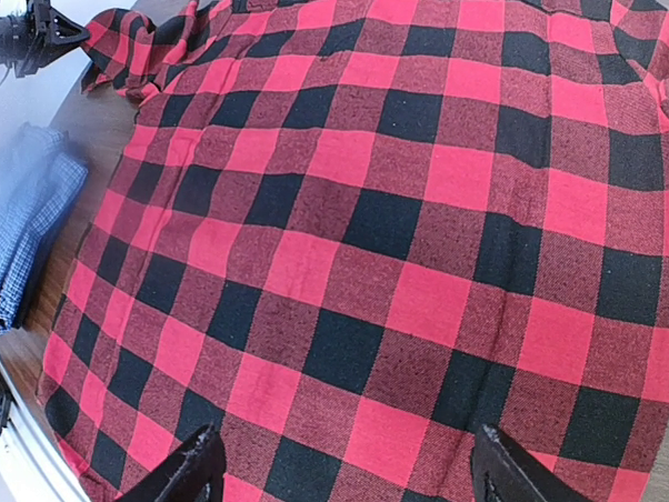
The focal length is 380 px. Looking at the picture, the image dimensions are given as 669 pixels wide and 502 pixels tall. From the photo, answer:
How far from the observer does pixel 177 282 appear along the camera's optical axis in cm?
26.5

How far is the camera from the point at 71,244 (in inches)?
13.31

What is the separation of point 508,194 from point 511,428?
129mm

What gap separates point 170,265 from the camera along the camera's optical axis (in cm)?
27.2

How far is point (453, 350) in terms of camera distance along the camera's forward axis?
189 mm

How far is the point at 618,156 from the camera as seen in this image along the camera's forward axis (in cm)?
18.3

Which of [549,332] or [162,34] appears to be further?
[162,34]

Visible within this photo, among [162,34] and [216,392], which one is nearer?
[216,392]

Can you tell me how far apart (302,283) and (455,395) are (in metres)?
0.110

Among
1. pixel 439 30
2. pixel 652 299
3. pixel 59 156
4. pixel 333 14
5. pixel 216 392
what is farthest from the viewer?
pixel 59 156

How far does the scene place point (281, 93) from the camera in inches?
11.49

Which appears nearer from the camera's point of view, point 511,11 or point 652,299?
point 652,299

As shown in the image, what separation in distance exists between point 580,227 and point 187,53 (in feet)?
1.350

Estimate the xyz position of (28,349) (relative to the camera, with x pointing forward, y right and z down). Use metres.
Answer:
(0.322, -0.351, 0.113)

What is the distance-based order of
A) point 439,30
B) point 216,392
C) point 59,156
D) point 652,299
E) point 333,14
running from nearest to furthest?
point 652,299 → point 216,392 → point 439,30 → point 333,14 → point 59,156

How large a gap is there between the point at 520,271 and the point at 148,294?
26.3 centimetres

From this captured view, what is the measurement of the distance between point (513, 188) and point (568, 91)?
9.1 centimetres

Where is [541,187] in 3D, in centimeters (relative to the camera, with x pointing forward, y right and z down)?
(19.8, 12.3, -3.8)

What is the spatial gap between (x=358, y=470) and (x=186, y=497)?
143 millimetres

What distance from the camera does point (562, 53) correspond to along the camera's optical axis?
219mm

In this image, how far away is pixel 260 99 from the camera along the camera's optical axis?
0.298 m

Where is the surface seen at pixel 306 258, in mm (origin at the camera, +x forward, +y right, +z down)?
(231, -17, 4)

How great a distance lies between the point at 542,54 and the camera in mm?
224
